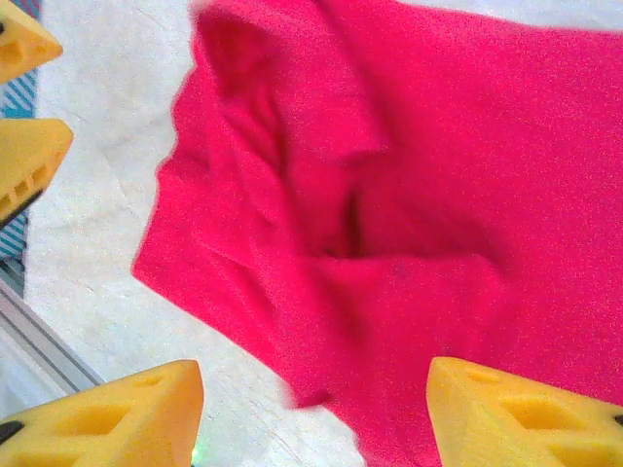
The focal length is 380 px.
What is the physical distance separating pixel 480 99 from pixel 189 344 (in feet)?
0.793

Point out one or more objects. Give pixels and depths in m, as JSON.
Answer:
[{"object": "shirt", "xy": [389, 195], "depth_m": 0.182}]

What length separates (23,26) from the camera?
0.464ft

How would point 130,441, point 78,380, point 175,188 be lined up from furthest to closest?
point 78,380, point 175,188, point 130,441

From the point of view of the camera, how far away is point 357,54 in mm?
179

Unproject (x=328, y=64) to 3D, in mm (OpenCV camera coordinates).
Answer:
(10, -83, 185)

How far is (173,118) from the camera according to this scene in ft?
0.793

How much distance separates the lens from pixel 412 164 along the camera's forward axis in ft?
0.568

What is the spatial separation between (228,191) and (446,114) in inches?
4.70

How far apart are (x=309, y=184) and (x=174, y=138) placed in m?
0.107

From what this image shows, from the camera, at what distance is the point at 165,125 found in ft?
0.821

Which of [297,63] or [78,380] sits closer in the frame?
[297,63]

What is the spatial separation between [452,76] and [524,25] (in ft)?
0.100

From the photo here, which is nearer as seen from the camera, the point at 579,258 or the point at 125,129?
the point at 579,258

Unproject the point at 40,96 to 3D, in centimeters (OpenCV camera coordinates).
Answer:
(-22.0, -11.4, 31.2)

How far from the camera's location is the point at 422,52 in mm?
165

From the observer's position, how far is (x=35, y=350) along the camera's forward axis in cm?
39.1

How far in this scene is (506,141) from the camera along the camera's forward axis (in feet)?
0.499
